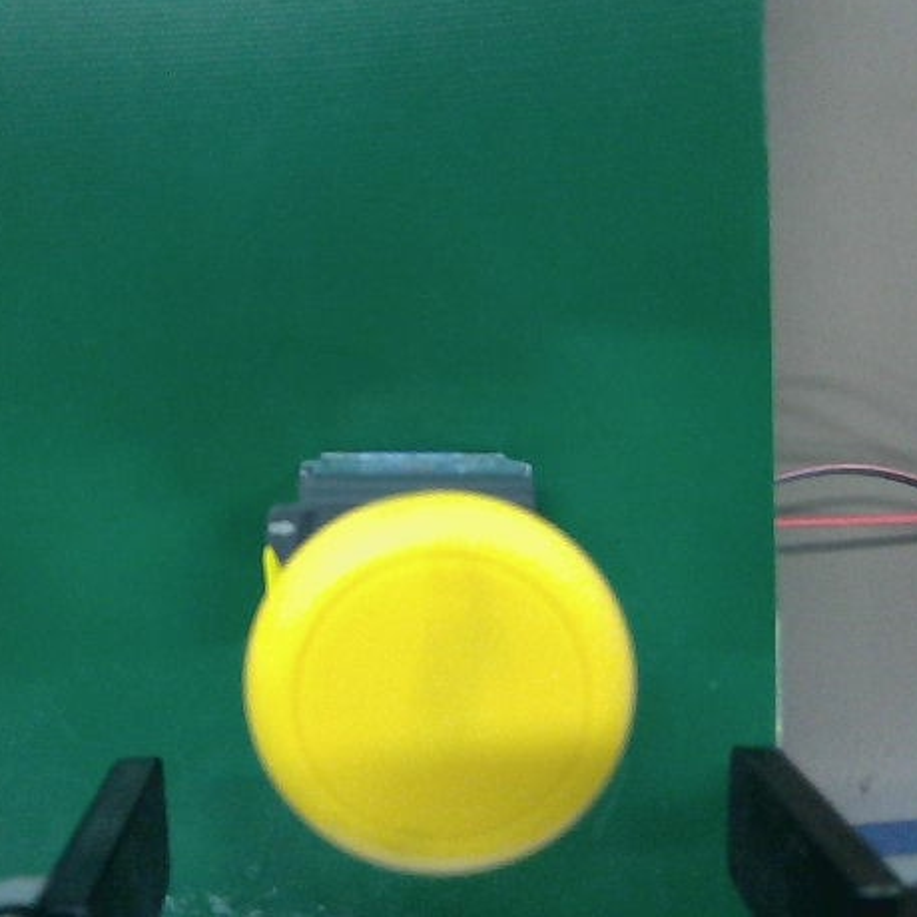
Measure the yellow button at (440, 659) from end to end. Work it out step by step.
Physical size ≈ 6.6 cm
Edges: (440, 455), (440, 876)
Size in pixels = 876 − 455 = 421 px
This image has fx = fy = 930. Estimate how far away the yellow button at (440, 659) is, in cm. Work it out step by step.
Depth = focal length × physical size / size in pixels = 930 × 6.6 / 421 = 14.6 cm
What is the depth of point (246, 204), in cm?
15.5
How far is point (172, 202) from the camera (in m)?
0.15
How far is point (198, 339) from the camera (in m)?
0.16
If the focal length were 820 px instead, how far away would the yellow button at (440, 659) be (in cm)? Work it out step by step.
Depth = focal length × physical size / size in pixels = 820 × 6.6 / 421 = 12.9 cm
